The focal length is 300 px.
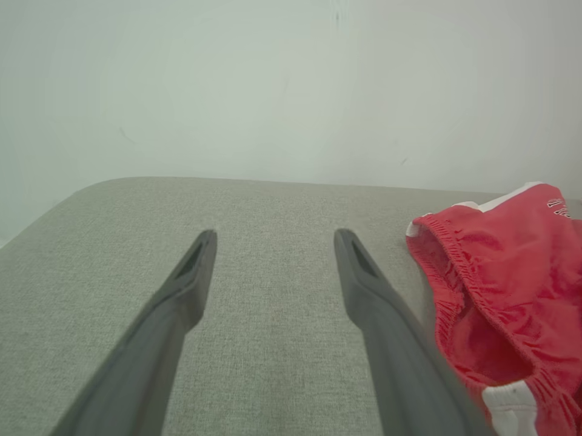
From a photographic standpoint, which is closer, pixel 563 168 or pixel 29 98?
pixel 29 98

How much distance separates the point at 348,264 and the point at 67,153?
706mm

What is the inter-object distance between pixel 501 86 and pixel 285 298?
24.54 inches

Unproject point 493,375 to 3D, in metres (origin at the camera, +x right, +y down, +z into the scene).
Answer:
(0.137, 0.107, 0.197)

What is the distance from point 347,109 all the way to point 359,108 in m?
0.022

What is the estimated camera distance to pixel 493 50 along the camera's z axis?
0.556 meters

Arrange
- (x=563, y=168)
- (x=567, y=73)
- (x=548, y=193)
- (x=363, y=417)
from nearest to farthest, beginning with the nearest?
(x=363, y=417) → (x=548, y=193) → (x=567, y=73) → (x=563, y=168)

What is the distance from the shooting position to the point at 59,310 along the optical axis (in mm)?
220

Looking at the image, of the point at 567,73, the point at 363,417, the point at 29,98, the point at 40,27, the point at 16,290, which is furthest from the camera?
the point at 567,73

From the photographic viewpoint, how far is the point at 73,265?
0.267m

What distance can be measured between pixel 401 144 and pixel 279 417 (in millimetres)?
581

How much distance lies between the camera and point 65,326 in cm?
20.8

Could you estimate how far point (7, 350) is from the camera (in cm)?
18.8

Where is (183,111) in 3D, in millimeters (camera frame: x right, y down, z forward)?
(-209, -208, 566)

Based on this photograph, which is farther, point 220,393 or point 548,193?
point 548,193

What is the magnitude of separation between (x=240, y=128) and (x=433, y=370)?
1.915 ft

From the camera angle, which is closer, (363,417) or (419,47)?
(363,417)

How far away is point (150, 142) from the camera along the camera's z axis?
0.587m

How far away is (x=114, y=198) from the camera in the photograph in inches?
15.46

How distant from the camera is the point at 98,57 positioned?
0.512 metres

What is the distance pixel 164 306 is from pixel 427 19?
644mm

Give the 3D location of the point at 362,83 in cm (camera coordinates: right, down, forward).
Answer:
(13.4, -25.4, 56.8)

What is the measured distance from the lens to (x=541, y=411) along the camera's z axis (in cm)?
15.1
